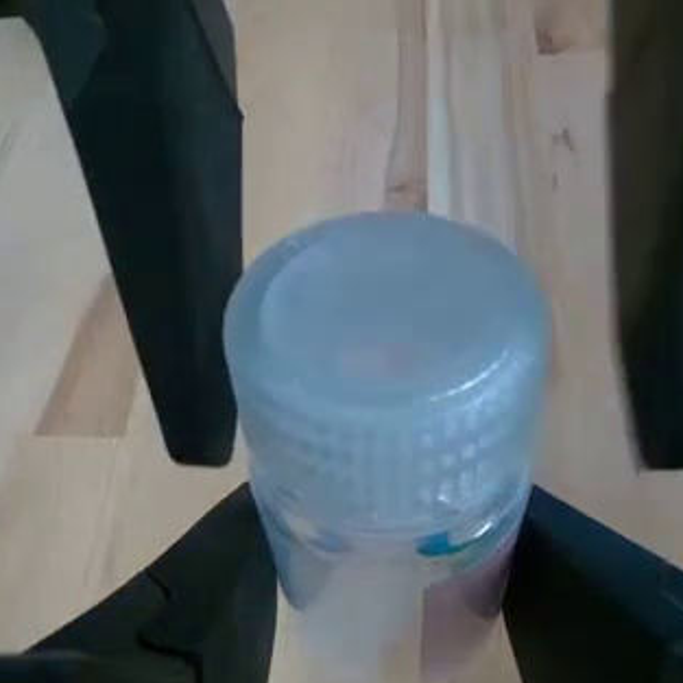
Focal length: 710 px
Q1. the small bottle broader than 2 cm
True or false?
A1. True.

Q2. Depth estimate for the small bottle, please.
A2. 6.9 cm from the camera.

